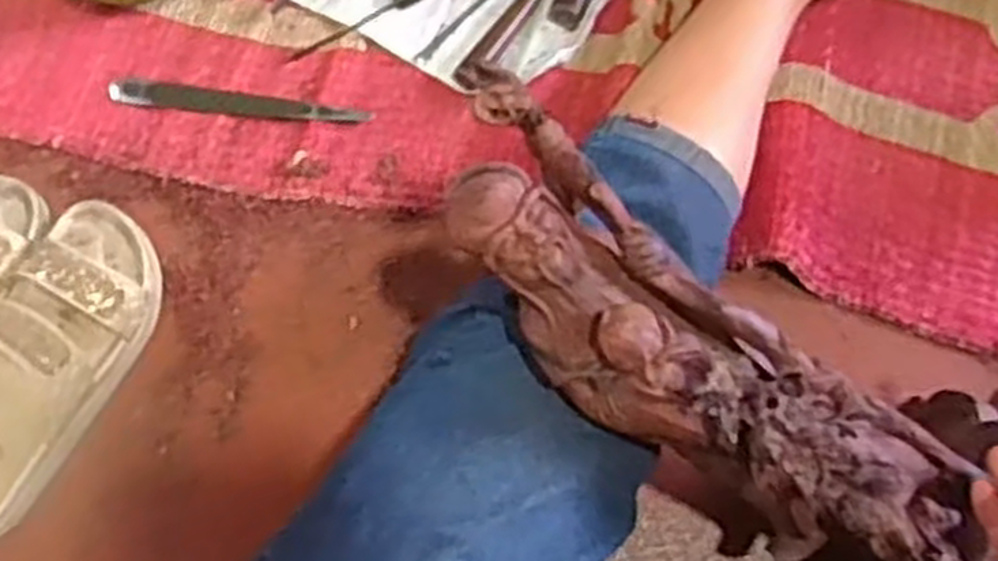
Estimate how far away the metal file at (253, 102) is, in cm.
79.7
